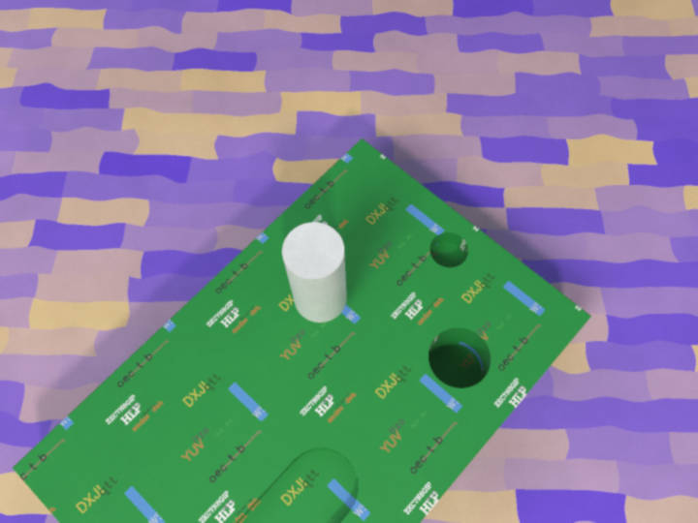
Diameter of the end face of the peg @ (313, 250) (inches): 0.8in
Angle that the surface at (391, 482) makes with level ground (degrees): 0 deg
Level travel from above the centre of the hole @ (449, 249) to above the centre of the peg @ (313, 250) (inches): 2.3in
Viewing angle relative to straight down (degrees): 23 deg
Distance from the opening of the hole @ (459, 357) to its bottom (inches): 1.1in
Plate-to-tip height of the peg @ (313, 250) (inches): 1.9in
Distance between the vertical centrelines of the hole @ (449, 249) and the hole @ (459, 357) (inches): 1.8in
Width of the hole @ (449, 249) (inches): 0.6in
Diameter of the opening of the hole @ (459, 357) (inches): 1.0in
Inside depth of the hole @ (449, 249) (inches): 0.4in
